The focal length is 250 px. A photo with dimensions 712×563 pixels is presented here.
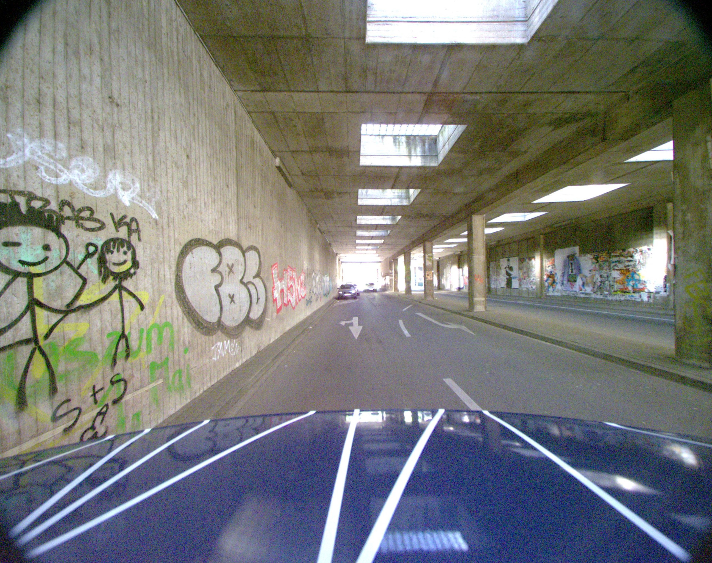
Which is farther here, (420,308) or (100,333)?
(420,308)

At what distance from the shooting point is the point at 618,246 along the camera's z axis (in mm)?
12682

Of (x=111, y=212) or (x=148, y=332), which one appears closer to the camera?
(x=111, y=212)

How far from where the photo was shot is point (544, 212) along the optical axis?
12.5 meters

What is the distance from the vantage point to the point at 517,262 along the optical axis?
67.4 ft

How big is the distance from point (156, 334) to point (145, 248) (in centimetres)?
91

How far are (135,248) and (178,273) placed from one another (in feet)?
2.09

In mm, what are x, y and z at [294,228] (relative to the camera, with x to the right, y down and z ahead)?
(-2261, -1993, 8916)

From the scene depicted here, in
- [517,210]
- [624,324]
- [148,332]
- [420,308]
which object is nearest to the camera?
[148,332]

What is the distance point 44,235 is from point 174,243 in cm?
124

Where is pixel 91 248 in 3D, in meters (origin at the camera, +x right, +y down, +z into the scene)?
(-2.16, -0.29, 2.03)

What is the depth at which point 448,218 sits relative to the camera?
42.8ft

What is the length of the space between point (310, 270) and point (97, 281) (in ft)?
32.9

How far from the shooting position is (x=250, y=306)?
5.09m

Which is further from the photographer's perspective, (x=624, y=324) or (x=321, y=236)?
(x=321, y=236)

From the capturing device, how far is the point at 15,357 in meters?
1.57

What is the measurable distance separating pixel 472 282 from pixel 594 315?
210 inches

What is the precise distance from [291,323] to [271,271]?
2484 mm

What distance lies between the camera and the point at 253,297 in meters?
5.09

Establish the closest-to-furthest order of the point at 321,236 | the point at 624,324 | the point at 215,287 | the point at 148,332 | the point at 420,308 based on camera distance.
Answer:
the point at 148,332 → the point at 215,287 → the point at 624,324 → the point at 420,308 → the point at 321,236

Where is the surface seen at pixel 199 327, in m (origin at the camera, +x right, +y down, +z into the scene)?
(-2.14, 0.59, 3.38)

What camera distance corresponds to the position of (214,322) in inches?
148

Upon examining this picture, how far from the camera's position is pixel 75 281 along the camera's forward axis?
187 cm
